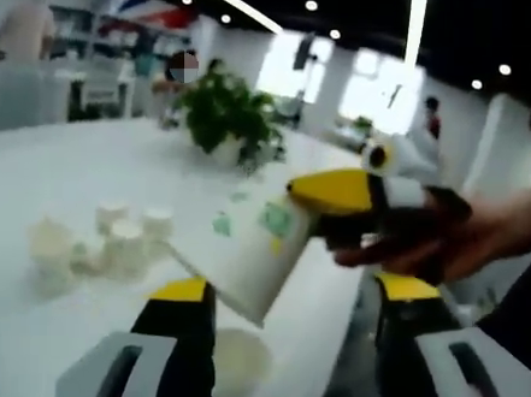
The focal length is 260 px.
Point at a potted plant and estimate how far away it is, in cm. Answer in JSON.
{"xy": [230, 125], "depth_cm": 79.4}
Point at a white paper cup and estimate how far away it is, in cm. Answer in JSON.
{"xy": [249, 252], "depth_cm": 11.6}
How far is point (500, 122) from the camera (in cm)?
369.6
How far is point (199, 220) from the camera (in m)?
0.54
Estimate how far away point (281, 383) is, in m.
0.24
